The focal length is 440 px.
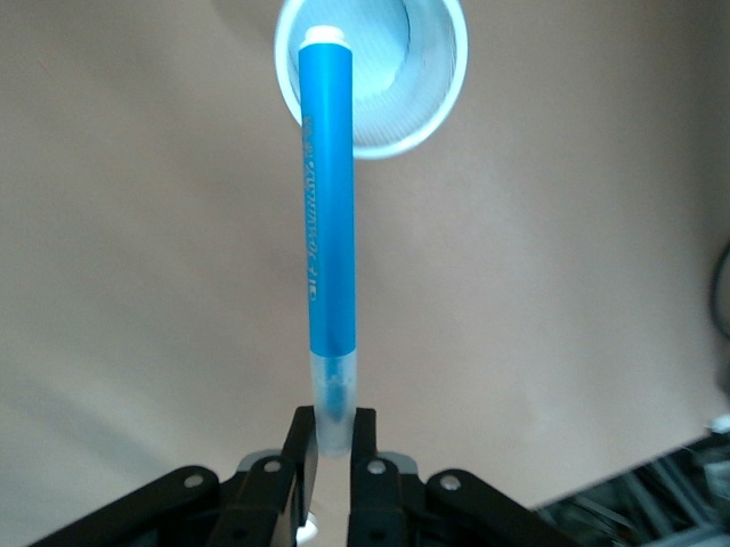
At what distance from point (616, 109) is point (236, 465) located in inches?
20.37

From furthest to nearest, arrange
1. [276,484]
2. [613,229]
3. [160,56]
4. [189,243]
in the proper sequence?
[613,229] > [189,243] > [160,56] > [276,484]

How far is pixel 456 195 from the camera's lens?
0.355m

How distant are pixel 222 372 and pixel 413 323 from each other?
189mm

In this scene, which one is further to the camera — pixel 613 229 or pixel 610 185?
pixel 613 229

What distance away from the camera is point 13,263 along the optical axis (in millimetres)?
327

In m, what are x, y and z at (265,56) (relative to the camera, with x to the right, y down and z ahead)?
(-0.065, -0.138, 0.277)

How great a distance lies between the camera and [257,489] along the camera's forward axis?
10.9cm

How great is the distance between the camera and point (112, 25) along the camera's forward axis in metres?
0.255

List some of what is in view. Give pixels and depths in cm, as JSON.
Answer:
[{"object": "blue marker", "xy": [326, 217], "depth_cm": 12.6}]

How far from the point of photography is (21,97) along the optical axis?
0.268 m

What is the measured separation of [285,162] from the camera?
317mm

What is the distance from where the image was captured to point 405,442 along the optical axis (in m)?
0.535

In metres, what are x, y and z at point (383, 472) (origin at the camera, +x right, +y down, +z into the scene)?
(0.004, 0.052, 0.116)

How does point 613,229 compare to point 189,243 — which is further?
point 613,229

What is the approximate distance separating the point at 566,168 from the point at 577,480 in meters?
0.530

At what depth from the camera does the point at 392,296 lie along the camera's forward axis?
40.4cm

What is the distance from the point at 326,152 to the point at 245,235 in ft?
0.783
